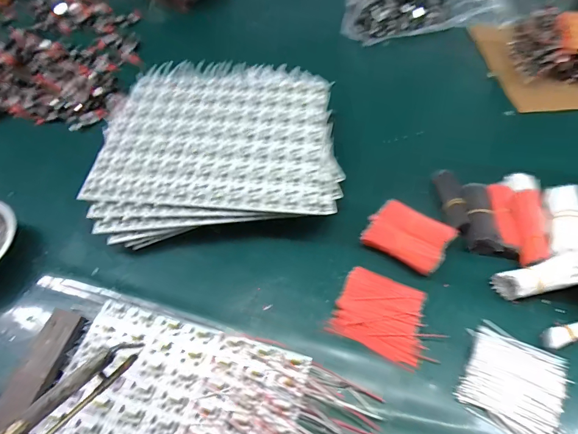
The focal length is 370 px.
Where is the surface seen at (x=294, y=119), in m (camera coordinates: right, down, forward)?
(0.008, -0.136, 0.517)

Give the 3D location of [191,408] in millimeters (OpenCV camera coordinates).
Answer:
(-97, 191, 370)

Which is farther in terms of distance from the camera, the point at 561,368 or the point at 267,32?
the point at 267,32

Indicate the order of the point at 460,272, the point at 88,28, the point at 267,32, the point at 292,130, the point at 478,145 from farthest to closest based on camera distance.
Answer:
the point at 267,32, the point at 478,145, the point at 88,28, the point at 292,130, the point at 460,272

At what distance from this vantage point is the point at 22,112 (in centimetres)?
59.0

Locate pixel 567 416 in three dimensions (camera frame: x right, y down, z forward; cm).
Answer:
(27.1, 19.4, 36.0)

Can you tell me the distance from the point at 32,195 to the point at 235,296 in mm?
539

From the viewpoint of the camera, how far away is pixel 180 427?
36.1cm

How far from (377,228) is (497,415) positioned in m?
0.220

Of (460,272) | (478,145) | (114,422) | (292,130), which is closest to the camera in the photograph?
(114,422)

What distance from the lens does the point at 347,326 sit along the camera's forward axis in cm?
41.1

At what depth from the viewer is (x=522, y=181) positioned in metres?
0.481

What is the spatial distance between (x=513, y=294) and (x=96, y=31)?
2.629 feet

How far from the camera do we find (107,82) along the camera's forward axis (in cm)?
63.1

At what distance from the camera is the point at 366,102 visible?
2.753 feet

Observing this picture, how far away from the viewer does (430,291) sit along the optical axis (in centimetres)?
43.6

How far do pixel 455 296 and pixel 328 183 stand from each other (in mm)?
202

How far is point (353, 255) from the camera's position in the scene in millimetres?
465

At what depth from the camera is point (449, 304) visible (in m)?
0.426

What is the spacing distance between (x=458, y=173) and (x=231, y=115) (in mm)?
643

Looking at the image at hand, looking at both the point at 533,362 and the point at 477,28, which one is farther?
the point at 477,28

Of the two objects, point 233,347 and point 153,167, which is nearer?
point 233,347

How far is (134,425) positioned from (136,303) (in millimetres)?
128
